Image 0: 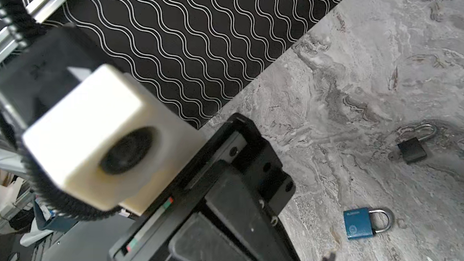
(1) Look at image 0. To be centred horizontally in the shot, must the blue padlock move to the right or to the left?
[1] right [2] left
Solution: 2
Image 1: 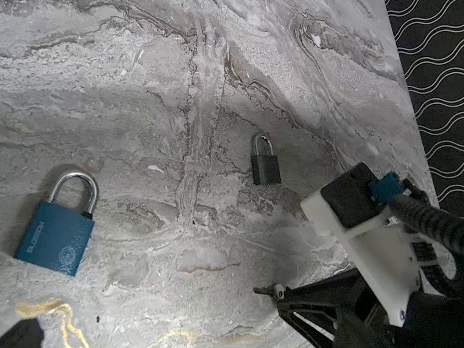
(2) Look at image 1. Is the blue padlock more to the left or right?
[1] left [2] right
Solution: 1
